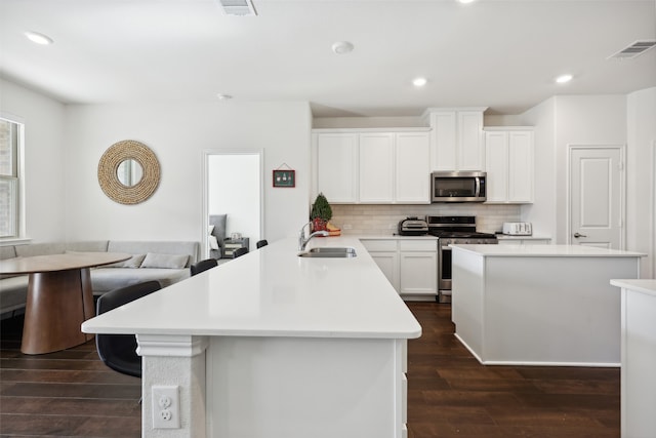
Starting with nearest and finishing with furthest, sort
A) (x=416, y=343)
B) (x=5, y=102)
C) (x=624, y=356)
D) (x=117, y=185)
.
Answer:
(x=624, y=356) → (x=416, y=343) → (x=5, y=102) → (x=117, y=185)

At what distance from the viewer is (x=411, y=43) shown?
2664 millimetres

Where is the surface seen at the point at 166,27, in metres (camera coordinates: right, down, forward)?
(-1.25, -1.49, 2.43)

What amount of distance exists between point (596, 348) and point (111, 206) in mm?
5426

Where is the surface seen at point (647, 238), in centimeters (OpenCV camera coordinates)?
(375, 23, 369)

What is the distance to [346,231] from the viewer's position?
4.72 meters

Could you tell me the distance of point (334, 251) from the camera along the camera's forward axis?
280cm

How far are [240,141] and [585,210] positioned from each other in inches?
176

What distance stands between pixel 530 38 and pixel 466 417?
2.89 metres

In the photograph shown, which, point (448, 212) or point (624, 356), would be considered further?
point (448, 212)

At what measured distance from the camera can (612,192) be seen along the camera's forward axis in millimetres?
3859

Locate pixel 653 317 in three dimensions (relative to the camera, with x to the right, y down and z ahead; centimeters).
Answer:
(130, 39, 125)

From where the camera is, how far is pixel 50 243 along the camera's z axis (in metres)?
3.88

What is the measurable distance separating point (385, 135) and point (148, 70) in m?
2.92

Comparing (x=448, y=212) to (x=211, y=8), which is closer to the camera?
(x=211, y=8)

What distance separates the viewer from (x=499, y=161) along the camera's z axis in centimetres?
430

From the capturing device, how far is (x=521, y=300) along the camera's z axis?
2.36 meters

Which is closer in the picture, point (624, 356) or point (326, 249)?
point (624, 356)

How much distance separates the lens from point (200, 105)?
4.18m

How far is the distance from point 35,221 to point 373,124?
4.60m

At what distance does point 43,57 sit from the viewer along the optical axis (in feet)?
9.67

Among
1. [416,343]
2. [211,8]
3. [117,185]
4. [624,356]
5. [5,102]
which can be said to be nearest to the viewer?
[624,356]

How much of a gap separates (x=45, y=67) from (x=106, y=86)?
56cm
